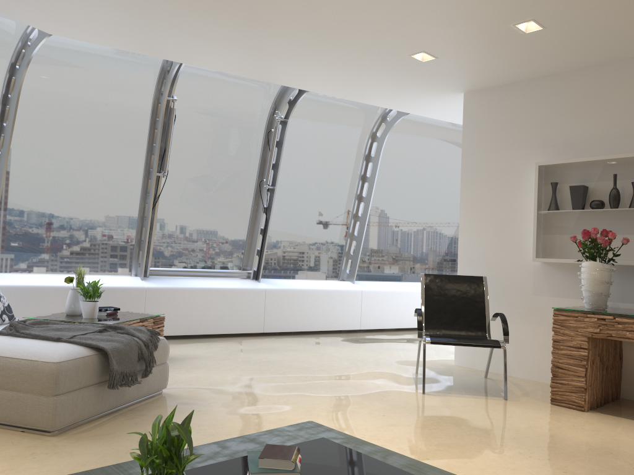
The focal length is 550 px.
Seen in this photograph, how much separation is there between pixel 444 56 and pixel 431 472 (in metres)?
3.56

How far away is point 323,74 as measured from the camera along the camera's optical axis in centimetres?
550

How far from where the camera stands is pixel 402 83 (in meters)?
5.66

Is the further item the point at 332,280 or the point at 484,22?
the point at 332,280

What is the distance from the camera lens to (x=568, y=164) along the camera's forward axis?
16.0 feet

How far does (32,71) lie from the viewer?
5717mm

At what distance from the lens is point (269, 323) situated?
722 centimetres

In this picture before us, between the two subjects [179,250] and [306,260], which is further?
[306,260]

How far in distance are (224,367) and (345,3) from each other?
10.8 feet

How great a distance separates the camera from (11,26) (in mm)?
5263

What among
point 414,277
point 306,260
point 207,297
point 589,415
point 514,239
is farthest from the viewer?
point 414,277

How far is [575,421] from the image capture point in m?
3.82

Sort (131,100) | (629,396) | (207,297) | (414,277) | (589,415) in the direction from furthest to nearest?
(414,277), (207,297), (131,100), (629,396), (589,415)

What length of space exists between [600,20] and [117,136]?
16.3 feet

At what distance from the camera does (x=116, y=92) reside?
6.17 metres

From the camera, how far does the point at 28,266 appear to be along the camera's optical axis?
246 inches

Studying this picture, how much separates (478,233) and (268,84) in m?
3.10

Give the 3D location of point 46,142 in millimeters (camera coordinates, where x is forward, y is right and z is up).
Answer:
(5995, -2951, 1038)

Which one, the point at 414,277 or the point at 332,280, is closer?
the point at 332,280

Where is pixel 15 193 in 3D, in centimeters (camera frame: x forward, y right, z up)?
(599, -329, 48)

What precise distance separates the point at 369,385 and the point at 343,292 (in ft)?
10.4

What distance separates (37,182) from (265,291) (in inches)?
117

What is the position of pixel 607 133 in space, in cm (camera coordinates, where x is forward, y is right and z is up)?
(481, 254, 91)
